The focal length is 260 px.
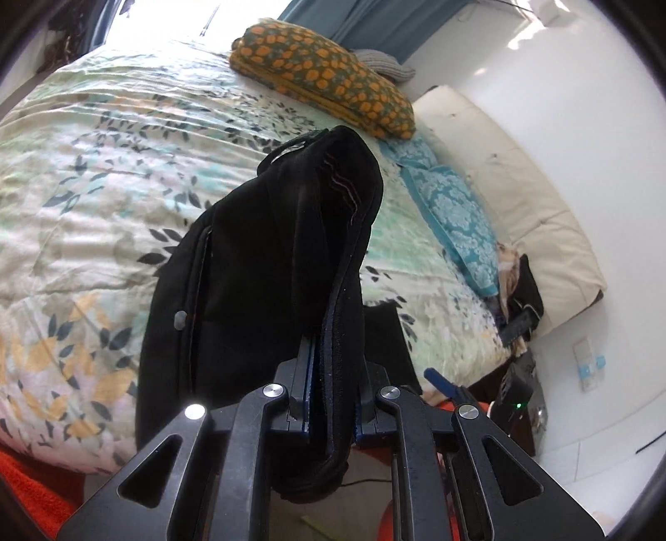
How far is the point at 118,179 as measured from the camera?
279 millimetres

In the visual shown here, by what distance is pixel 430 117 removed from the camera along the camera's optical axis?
1323 millimetres

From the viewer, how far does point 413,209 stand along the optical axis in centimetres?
91.9

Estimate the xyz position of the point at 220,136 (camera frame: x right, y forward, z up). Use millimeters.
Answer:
(-244, 478, 311)

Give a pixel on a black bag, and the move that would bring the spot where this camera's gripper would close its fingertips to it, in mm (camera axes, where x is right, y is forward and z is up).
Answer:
[266,258], offset (-36, 15, 45)

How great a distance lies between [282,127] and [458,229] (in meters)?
0.72

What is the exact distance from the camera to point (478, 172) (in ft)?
3.52

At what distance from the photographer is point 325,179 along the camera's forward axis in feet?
0.38

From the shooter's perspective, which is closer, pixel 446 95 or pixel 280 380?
pixel 280 380

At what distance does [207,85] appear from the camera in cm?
57.3

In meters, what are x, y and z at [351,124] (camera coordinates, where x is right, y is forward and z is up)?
(0.103, 1.071, 0.719)

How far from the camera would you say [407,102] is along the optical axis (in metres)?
1.04

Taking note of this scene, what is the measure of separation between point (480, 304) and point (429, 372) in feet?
1.98

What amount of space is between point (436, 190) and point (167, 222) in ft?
3.37

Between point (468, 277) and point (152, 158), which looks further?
point (468, 277)

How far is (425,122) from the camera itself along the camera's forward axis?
4.422ft

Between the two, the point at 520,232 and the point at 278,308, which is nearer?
the point at 278,308

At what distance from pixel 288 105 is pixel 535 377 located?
160.2 cm
